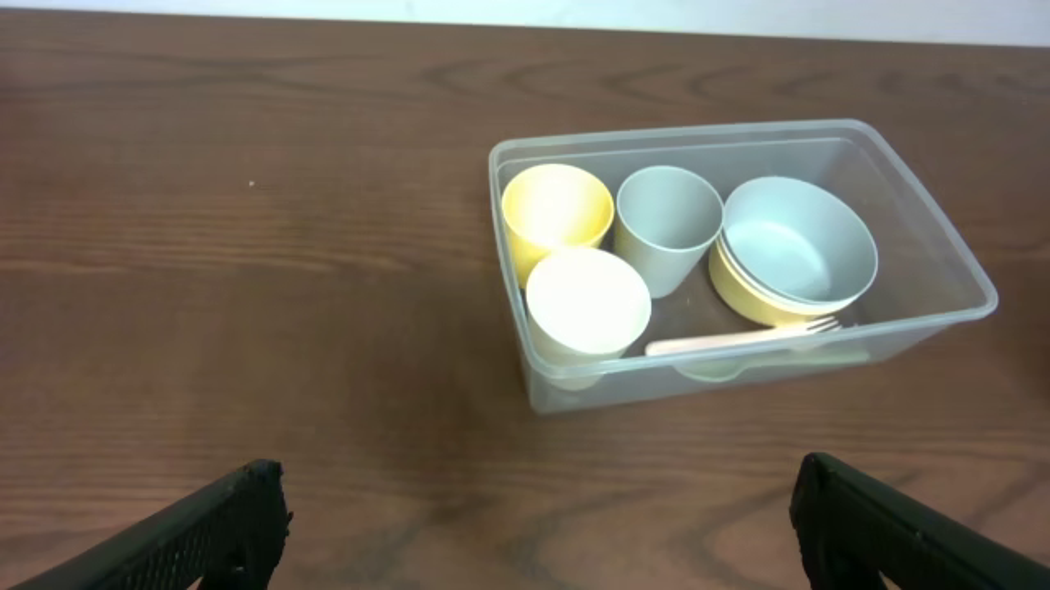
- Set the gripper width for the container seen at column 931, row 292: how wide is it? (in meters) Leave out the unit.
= 0.195
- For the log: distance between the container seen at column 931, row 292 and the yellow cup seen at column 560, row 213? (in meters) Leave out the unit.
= 0.273
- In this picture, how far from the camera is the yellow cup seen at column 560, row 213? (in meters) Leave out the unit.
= 0.409
